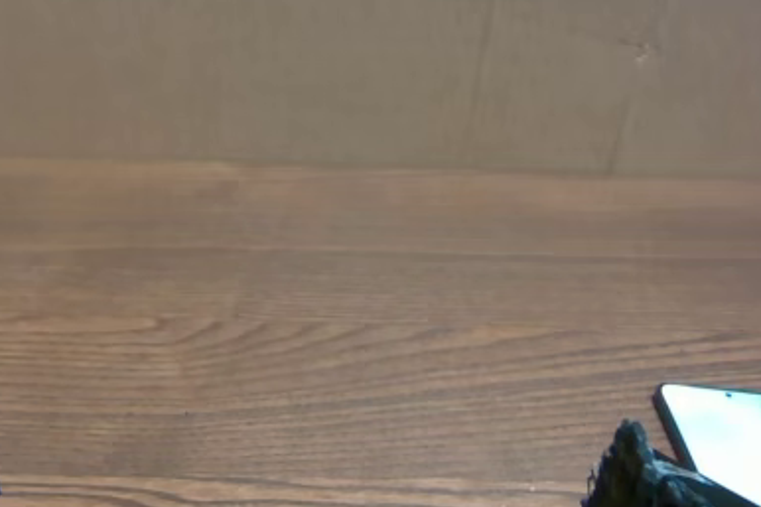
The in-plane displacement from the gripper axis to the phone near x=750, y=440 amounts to 22.6 centimetres to the right and 15.8 centimetres down.
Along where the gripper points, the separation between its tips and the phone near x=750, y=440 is 17.4 centimetres.
